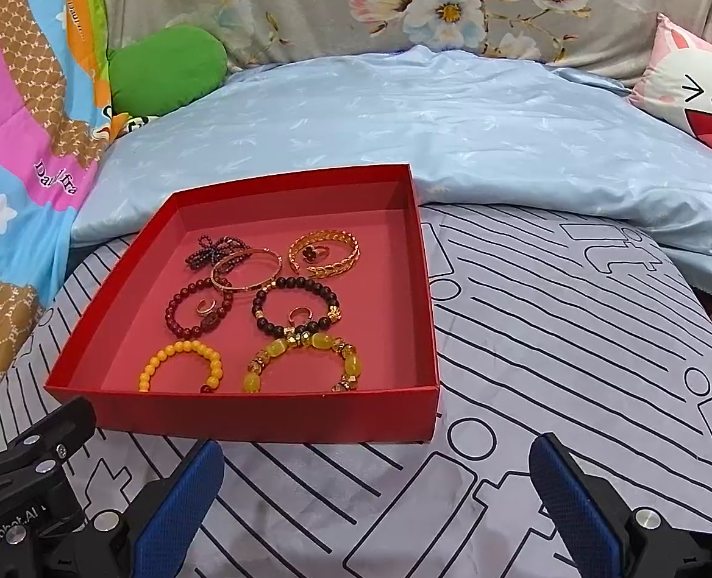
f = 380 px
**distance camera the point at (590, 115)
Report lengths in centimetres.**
55.1 cm

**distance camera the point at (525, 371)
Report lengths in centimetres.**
20.4 cm

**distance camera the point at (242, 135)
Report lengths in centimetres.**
49.5 cm

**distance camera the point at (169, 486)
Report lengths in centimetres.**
7.3 cm

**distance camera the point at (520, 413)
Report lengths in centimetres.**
18.4 cm

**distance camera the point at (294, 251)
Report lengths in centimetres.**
31.5 cm

